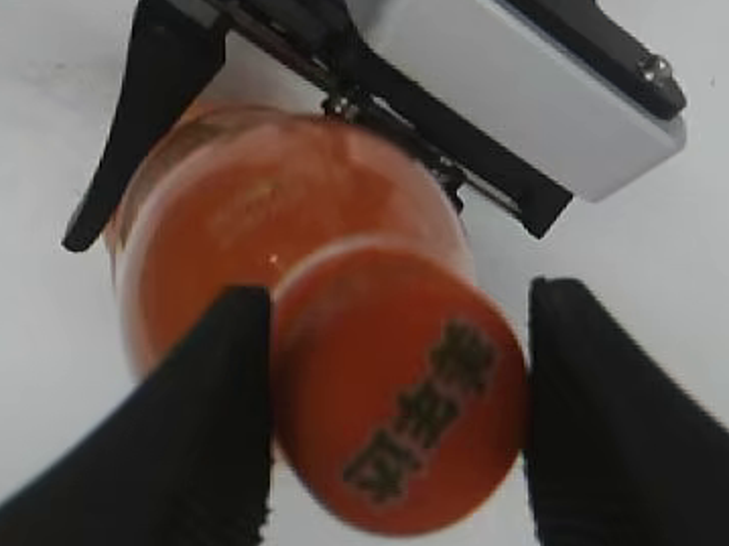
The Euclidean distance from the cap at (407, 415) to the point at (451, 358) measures 8 millimeters.
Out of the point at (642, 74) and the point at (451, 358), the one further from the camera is the point at (642, 74).
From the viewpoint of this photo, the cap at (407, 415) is 113 millimeters away.
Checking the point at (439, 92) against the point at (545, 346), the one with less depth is the point at (545, 346).
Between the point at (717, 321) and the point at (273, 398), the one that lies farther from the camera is the point at (717, 321).
